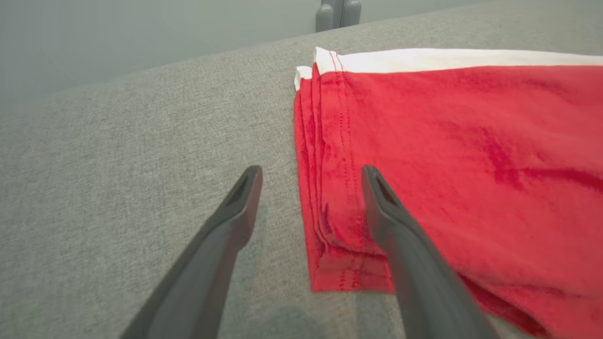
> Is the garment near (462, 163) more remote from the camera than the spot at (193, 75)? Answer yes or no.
No
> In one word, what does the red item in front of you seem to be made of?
Fabric
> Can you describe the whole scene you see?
A folded red cloth item with a white band along its far edge lies on a grey, textured surface. My two dark gripper fingers reach in from the bottom, with one of them over the cloth. A small part of a grey object shows at the top edge, in front of a plain greyish background.
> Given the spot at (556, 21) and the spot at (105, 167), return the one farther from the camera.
The spot at (556, 21)
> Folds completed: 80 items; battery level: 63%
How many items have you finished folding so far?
I have finished folding 80 items.
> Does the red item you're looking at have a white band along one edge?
Yes, along its far edge.
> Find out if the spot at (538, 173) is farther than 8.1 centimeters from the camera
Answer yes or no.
Yes
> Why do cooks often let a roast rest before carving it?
So it keeps more of its juices.
